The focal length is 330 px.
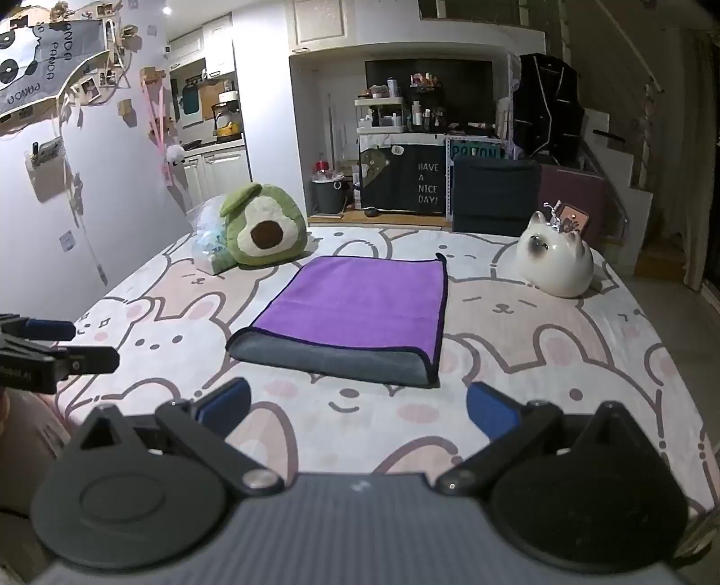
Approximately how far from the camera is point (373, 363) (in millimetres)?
415

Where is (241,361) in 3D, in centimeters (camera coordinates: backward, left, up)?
(-45.2, 16.7, -7.9)

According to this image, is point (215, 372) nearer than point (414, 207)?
Yes

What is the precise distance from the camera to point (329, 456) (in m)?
0.322

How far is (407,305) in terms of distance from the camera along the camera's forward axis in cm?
53.4

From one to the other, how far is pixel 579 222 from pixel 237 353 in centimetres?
62.0

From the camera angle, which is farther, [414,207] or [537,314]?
[414,207]

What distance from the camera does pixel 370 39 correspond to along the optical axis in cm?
156.8

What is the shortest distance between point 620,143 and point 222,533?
8.196ft

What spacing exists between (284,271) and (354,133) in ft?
7.044

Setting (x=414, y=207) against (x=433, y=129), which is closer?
(x=433, y=129)

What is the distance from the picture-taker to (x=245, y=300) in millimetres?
587

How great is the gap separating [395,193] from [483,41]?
1233 millimetres

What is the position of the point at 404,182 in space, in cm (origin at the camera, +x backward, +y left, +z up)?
(-217.7, -31.1, 84.8)

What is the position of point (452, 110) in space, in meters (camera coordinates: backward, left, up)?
(-2.065, -0.678, 1.410)

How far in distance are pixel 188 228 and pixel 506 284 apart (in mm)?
1306

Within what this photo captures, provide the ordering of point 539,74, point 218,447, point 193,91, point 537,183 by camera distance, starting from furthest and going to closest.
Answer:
point 193,91
point 539,74
point 537,183
point 218,447

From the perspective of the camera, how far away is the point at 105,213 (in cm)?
87.4

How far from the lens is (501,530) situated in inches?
1.63

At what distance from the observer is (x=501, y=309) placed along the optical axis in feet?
1.670

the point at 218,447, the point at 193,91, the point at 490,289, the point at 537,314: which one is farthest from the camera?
the point at 193,91

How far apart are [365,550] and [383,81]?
2638 millimetres

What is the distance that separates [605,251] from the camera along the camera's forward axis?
1929mm
